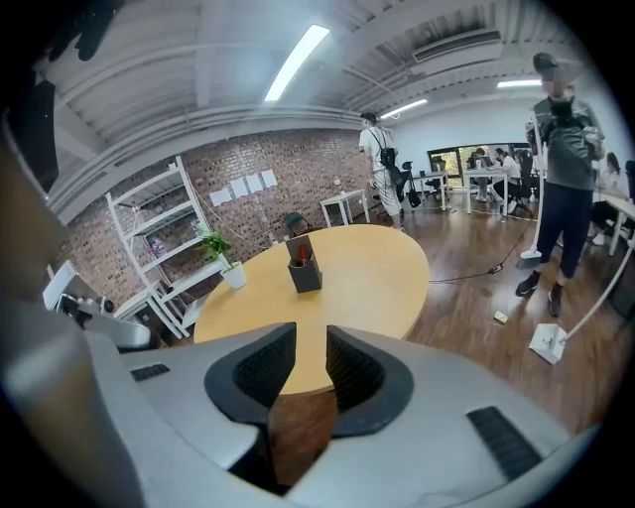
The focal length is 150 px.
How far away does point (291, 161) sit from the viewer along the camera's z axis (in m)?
2.531

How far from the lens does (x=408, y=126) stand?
9.461 ft

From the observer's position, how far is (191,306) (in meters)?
1.833

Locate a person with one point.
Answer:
(562, 169)

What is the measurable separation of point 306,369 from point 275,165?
2.852 metres

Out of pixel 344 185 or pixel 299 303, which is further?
pixel 344 185

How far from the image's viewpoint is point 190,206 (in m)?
1.454

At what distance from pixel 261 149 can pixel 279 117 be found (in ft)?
2.202

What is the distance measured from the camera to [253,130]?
203.8 cm

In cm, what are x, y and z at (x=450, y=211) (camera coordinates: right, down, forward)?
(268.7, -79.9, 229.5)

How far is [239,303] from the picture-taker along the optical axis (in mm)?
528

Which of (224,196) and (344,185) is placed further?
(344,185)

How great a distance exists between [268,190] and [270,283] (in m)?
2.240

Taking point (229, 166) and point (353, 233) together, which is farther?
point (229, 166)

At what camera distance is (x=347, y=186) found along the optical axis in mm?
3381

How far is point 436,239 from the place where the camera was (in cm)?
170.9

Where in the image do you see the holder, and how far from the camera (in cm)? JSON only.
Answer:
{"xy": [305, 275], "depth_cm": 45.2}

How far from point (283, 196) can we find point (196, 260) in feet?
5.812

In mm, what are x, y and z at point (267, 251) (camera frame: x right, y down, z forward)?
(-331, -6, 1026)
